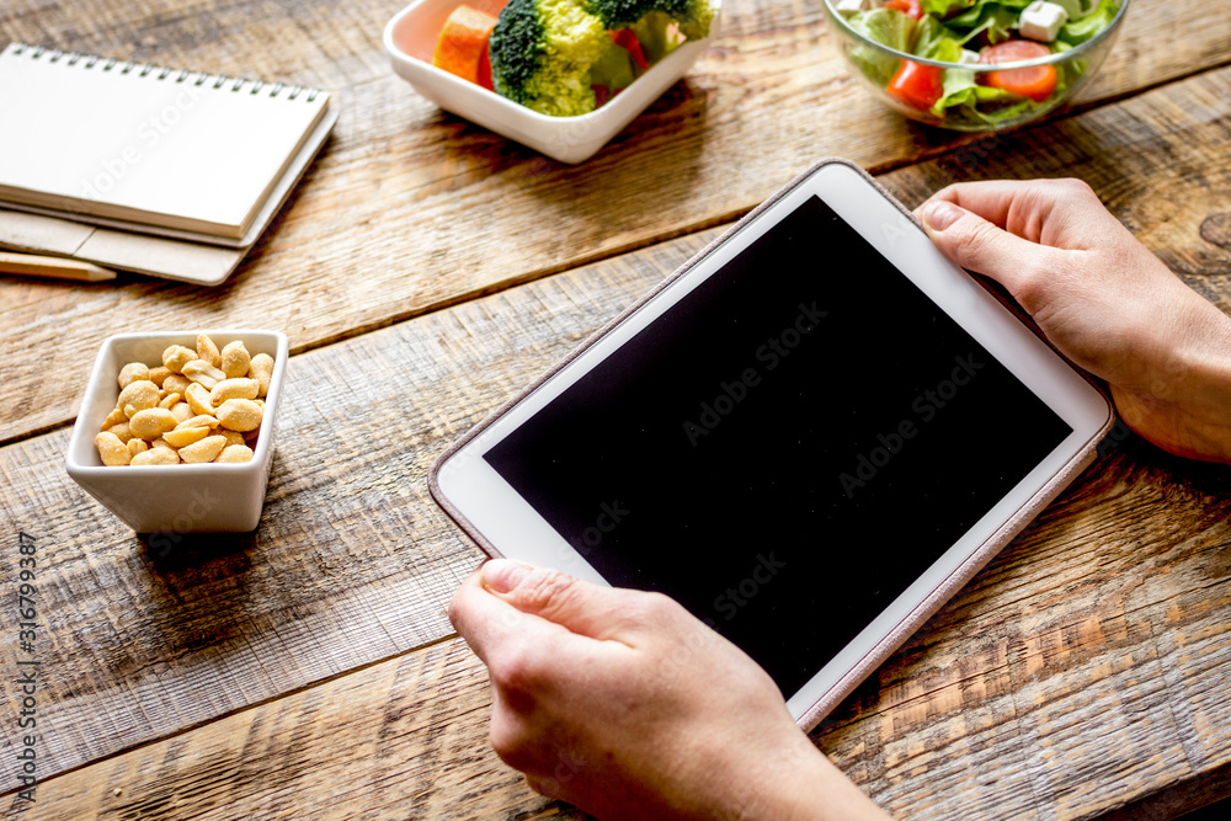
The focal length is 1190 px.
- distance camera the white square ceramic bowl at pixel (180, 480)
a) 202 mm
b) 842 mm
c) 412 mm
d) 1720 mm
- c
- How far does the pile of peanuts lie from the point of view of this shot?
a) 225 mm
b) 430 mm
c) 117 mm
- b
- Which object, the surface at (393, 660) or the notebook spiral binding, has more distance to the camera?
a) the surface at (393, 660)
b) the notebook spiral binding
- b
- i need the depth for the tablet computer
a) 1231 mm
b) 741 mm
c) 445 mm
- c
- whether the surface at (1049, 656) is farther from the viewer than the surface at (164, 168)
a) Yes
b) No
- b
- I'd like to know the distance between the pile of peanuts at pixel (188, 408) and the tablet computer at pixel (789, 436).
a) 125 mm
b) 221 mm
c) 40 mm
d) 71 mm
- b
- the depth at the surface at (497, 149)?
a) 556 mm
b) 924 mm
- a
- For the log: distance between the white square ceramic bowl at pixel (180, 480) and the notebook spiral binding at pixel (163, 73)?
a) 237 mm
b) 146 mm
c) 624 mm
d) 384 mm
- a
